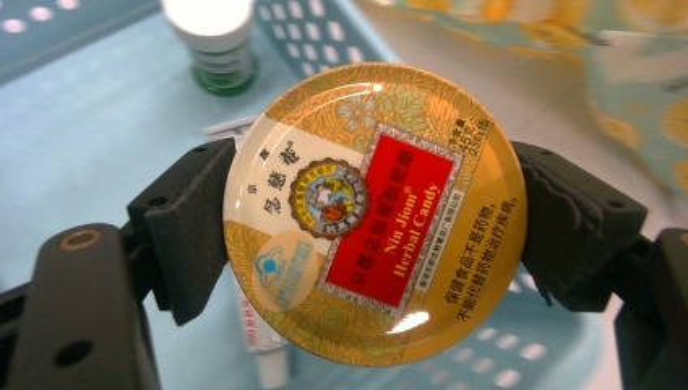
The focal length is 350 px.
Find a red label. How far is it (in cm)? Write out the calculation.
Location: (408, 176)
Endpoints: (361, 295), (418, 148)
Apparent size = sqrt((418 - 361)**2 + (295 - 148)**2) = 158 px
True size ~ 3.3 cm
Distance from the camera = focal length * true size / apparent size = 350 * 3.3 / 158 = 7.3 cm
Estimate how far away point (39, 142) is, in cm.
19.6
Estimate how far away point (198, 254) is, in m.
0.072
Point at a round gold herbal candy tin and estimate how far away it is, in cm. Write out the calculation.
Location: (375, 190)
Endpoints: (224, 214), (524, 214)
Apparent size = 524 - 224 = 300 px
True size ~ 6.5 cm
Distance from the camera = focal length * true size / apparent size = 350 * 6.5 / 300 = 7.6 cm
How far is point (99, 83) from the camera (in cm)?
20.7
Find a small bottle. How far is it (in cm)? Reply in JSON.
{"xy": [211, 21], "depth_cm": 16.3}
